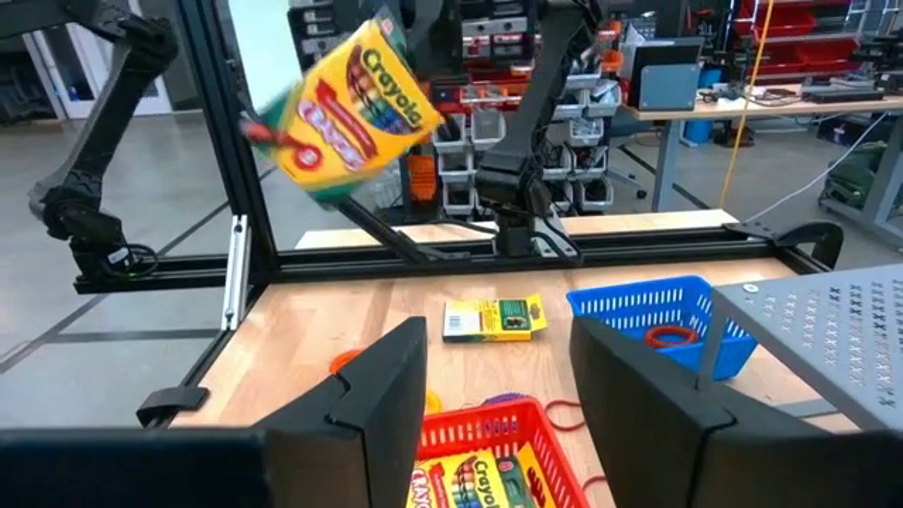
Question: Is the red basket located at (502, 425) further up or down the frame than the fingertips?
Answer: The red basket located at (502, 425) is further down in the frame.

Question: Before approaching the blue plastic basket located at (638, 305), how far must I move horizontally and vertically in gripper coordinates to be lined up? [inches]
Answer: To center the blue plastic basket located at (638, 305) on the tool axis, the gripper moves 7.6 inches to the right and 6.7 inches down.

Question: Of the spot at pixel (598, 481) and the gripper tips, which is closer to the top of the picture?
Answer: The gripper tips are nearer the top of the picture than the spot at pixel (598, 481).

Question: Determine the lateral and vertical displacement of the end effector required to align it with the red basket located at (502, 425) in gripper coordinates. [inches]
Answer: Aligning the claw with the red basket located at (502, 425) in the gripper's frame takes 1.1 inches to the right and 7.6 inches down.

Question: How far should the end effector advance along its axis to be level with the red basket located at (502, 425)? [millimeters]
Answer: Only counting the approach direction, the red basket located at (502, 425) is forward of the fingertip plane by 189 millimeters.

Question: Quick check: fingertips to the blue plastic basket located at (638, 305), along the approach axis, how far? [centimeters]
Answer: The remaining forward travel before the fingers are even with the blue plastic basket located at (638, 305) is 35.4 centimeters.

